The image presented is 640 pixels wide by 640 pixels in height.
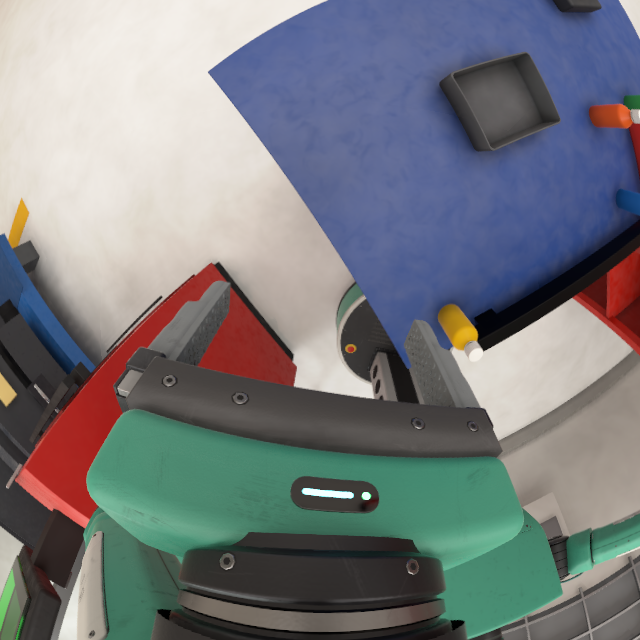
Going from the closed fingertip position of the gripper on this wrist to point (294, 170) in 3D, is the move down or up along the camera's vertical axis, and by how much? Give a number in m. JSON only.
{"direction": "up", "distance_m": 0.207}

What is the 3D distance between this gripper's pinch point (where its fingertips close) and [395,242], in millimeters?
283

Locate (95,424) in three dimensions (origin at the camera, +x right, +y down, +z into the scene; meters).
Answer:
(-0.500, 0.233, 0.451)

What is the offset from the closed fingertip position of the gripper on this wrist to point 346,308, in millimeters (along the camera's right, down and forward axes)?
(114, -47, 1045)

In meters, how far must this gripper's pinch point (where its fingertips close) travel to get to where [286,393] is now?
0.093

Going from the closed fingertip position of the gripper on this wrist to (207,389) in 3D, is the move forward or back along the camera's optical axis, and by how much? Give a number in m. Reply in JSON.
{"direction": "back", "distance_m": 0.096}

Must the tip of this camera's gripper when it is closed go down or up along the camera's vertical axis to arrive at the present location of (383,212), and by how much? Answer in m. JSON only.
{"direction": "up", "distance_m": 0.152}

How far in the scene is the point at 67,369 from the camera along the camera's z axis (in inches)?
54.33

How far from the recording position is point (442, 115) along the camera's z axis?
296 mm

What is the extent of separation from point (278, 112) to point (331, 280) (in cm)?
109.1

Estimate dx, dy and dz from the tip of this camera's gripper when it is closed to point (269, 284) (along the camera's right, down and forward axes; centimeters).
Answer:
(-26.1, -18.0, 125.1)

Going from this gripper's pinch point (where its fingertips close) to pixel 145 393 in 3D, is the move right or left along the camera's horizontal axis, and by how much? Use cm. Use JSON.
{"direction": "left", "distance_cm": 4.7}

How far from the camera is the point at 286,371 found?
135.7 cm

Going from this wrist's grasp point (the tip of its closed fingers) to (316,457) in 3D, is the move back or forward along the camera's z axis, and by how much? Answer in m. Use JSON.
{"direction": "back", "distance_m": 0.106}

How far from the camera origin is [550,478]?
148.1 cm

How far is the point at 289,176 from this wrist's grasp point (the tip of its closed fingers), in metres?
0.281

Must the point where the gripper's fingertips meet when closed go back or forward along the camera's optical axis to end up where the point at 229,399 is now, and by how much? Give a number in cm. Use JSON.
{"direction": "back", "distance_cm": 9.6}

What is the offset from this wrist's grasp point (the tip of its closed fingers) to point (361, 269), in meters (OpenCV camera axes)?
(0.063, -0.075, 0.258)

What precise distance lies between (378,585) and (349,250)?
40.8 cm

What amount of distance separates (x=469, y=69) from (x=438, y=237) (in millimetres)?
264
